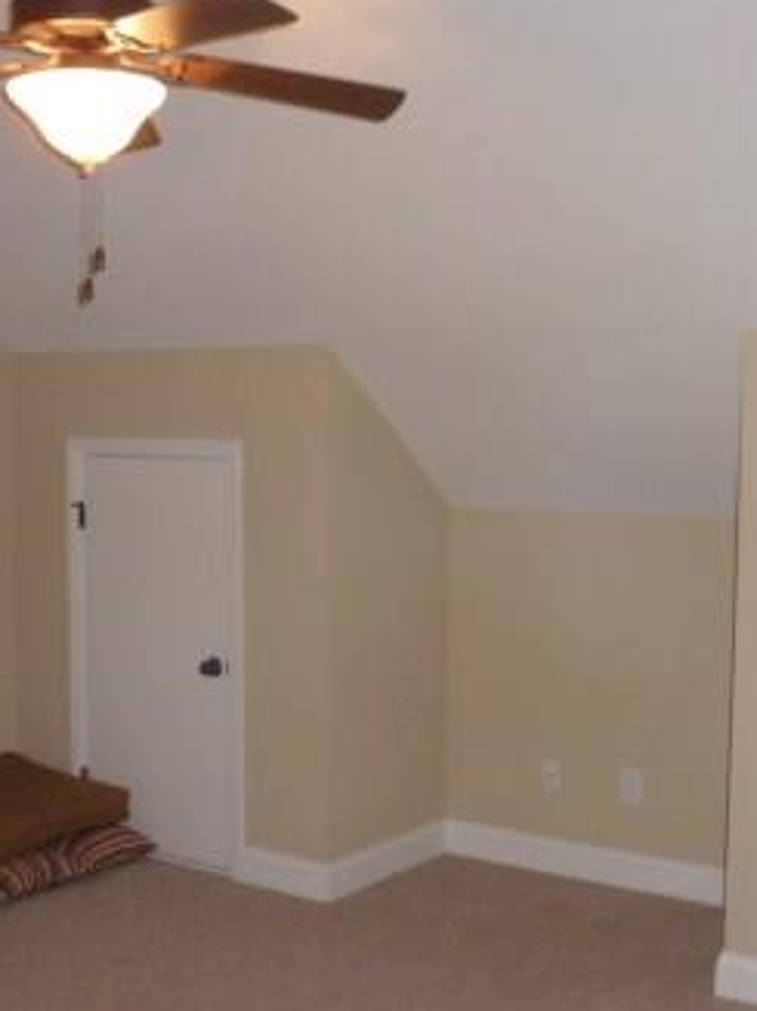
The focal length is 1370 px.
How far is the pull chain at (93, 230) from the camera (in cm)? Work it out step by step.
Endpoints: (94, 171), (90, 305)
True span ≈ 26.6 cm
Span in pixels = √((94 − 90)² + (305 − 171)²) = 134 px
Depth = focal length × true span ÷ span in pixels = 1370 × 26.6 ÷ 134 = 272.0 cm
